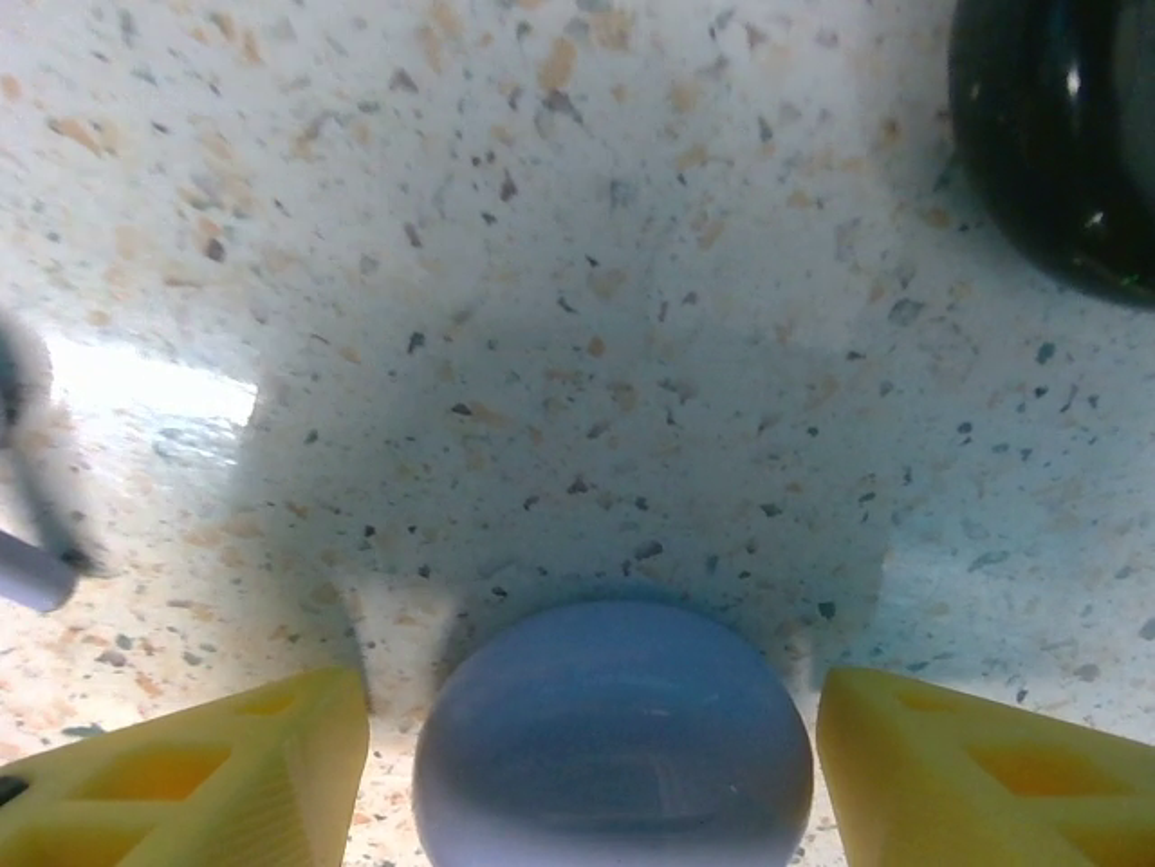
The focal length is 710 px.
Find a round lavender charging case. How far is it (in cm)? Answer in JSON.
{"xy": [612, 732], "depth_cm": 7.7}
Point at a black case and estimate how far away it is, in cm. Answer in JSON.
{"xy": [1065, 147], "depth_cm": 5.6}
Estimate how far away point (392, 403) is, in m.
0.08
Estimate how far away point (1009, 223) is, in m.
0.06
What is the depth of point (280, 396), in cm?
7.8
